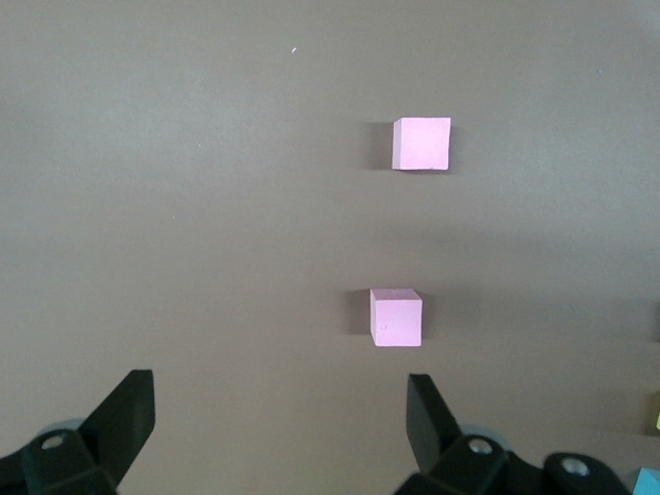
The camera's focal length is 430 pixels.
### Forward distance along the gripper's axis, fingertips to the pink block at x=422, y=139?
around 0.378 m

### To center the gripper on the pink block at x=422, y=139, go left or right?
right

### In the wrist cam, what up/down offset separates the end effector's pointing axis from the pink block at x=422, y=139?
0.145 m up

